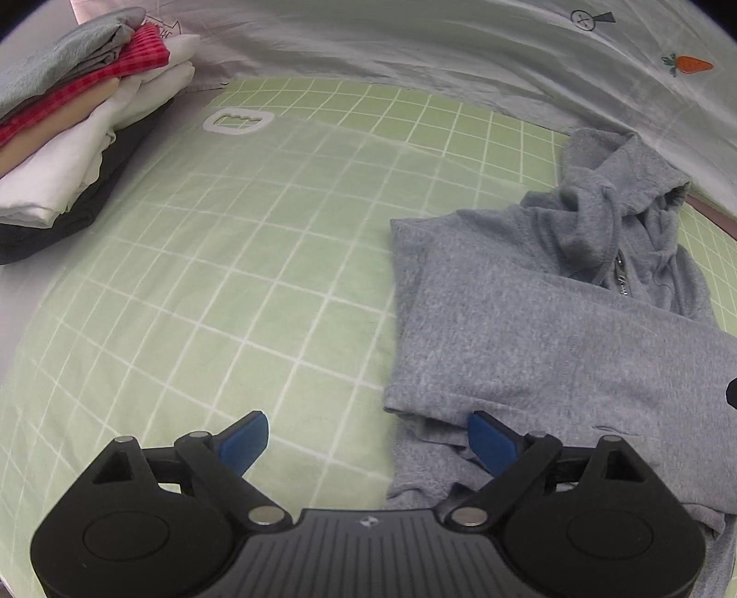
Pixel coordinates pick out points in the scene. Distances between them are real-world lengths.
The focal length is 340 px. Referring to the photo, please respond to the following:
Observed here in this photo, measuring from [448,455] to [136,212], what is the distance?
336 mm

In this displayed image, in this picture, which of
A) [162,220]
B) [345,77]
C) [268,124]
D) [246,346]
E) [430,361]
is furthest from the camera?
[345,77]

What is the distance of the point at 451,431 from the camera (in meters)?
0.156

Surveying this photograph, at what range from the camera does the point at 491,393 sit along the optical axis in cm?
15.2

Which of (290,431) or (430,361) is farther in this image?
(290,431)

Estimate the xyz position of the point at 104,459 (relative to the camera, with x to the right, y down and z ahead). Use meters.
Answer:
(-0.074, 0.035, 0.071)

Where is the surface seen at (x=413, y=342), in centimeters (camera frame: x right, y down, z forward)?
(2.2, 0.4, 16.6)

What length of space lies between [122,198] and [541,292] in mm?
395

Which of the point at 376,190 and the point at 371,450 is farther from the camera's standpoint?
the point at 376,190

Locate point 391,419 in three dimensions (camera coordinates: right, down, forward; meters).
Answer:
(0.013, 0.047, 0.185)

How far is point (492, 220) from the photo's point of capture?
0.225 meters

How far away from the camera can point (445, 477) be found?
0.464 feet

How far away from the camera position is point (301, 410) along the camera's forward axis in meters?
0.187

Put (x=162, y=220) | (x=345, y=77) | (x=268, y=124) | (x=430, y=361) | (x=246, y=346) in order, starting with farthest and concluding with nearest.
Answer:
(x=345, y=77)
(x=268, y=124)
(x=162, y=220)
(x=246, y=346)
(x=430, y=361)

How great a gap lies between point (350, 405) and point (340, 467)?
0.035 m

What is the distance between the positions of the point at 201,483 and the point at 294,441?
0.370ft

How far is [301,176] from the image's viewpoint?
0.271m

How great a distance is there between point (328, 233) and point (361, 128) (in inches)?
6.02

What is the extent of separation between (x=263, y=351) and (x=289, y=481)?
3.12 inches

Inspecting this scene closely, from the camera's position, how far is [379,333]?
207mm

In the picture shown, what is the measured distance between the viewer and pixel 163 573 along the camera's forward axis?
3.9 cm

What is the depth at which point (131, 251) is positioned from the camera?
0.243m

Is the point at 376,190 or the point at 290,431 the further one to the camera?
the point at 376,190
